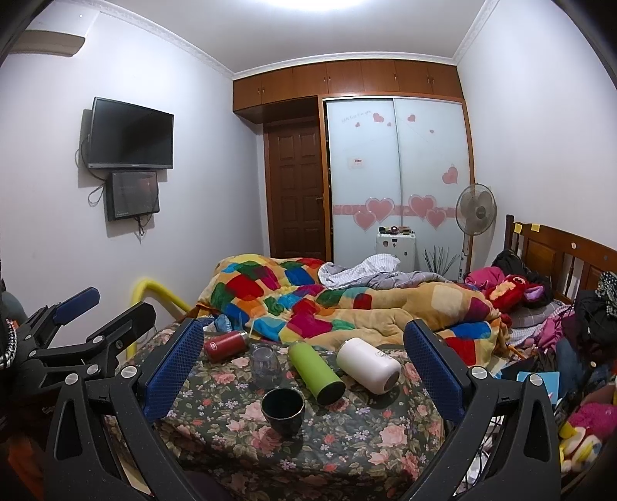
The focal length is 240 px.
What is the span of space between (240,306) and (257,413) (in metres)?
0.581

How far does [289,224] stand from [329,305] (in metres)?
2.212

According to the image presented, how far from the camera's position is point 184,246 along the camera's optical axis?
176.1 centimetres

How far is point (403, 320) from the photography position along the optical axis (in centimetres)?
77.7

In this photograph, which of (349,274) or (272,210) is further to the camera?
(272,210)

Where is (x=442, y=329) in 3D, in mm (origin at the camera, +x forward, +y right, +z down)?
(716, 505, 269)

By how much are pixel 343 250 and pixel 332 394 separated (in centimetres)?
205.4

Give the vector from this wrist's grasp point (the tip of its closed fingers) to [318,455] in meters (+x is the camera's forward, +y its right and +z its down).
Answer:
(0.168, 0.028, 0.304)

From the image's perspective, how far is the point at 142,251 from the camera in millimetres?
1342

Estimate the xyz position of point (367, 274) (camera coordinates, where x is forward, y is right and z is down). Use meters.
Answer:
(1.152, 0.329, 0.099)

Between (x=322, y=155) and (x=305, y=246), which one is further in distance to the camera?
(x=305, y=246)

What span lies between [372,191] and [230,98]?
1902 millimetres

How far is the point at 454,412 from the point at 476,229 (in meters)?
1.973

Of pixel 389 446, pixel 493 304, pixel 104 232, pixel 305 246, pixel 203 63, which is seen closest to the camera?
pixel 389 446

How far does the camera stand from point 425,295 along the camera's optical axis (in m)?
0.782

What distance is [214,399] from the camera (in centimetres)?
43.4

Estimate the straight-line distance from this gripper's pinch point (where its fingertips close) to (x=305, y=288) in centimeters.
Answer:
103.7

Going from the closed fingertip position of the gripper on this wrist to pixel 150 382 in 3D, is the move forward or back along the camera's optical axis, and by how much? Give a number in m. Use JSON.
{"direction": "back", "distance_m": 0.063}

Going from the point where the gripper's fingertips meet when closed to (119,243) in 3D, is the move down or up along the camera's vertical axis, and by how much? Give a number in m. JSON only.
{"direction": "up", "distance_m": 0.103}

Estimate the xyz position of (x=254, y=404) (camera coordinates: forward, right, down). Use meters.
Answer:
(0.421, -0.098, 0.314)

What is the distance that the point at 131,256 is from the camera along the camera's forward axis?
48.92 inches

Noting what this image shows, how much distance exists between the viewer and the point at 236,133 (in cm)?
245.2

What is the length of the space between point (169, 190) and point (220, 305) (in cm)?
111.0

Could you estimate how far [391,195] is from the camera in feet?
7.017

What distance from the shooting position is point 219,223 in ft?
7.429

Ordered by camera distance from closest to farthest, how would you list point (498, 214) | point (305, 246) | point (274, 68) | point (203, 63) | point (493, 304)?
point (493, 304) < point (498, 214) < point (203, 63) < point (274, 68) < point (305, 246)

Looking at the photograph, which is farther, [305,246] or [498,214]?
[305,246]
